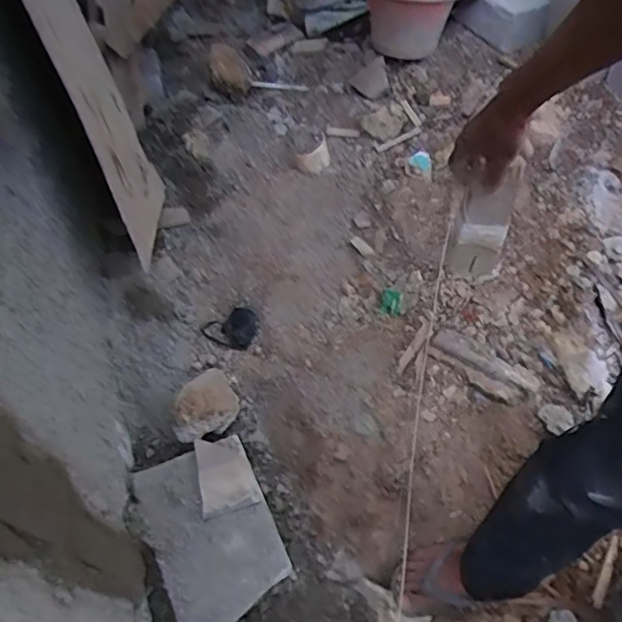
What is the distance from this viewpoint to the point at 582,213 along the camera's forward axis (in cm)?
112.1

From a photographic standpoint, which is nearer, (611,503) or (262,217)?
(611,503)

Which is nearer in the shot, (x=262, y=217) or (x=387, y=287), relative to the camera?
(x=387, y=287)

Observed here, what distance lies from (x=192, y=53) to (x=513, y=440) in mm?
1328

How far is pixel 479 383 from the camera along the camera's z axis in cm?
101.3

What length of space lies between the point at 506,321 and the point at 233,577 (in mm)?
648

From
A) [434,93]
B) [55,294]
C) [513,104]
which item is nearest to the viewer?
[513,104]

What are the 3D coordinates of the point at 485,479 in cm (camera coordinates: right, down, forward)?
(31.2, 30.0, 103.0)

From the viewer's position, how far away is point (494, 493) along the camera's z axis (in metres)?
1.04

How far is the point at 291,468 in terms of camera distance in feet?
3.43

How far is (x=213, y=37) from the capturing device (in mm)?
1690

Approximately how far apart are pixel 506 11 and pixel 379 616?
4.376 ft

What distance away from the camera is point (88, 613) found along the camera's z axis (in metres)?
0.69

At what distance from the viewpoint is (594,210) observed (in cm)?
111.7

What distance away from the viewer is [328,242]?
1.21m

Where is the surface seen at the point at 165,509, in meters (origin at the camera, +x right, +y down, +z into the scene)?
(-0.239, 0.326, 0.948)

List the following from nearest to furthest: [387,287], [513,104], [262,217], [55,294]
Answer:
[513,104] < [55,294] < [387,287] < [262,217]

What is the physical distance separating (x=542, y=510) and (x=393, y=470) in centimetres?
30.9

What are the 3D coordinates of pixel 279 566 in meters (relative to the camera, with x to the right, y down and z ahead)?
(-0.052, 0.419, 0.947)

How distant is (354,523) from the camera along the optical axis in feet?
3.28

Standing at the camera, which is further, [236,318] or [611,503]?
[236,318]

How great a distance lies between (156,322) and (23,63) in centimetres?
48.6

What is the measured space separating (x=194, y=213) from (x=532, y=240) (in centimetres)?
70.8
